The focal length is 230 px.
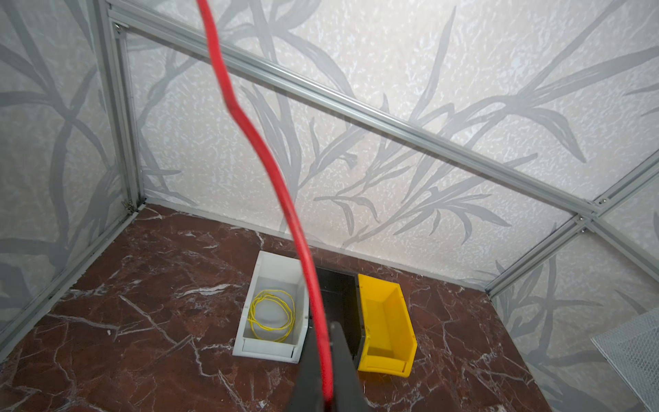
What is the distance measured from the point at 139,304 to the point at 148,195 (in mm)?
305

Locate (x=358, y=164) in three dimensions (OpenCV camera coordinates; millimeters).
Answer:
(76, -97, 591)

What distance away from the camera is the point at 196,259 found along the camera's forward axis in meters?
0.534

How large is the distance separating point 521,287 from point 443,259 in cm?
28.5

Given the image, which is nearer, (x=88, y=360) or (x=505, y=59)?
(x=88, y=360)

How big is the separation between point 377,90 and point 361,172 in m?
0.187

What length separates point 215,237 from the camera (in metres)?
0.595

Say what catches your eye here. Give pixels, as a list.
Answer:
- yellow cable (273, 292)
- red cable (271, 167)

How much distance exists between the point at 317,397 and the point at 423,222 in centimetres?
71.1

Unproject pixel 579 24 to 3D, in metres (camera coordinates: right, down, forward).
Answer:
(0.465, -0.312, 0.427)

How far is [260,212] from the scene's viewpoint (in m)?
0.671

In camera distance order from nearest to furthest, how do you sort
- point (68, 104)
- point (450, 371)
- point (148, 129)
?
1. point (68, 104)
2. point (148, 129)
3. point (450, 371)

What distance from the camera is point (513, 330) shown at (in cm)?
78.8

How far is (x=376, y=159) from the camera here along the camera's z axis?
58.3 centimetres

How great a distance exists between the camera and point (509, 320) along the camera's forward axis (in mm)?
808

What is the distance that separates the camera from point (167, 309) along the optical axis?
442 millimetres

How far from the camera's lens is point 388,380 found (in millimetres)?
496

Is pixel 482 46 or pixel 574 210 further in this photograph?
pixel 574 210
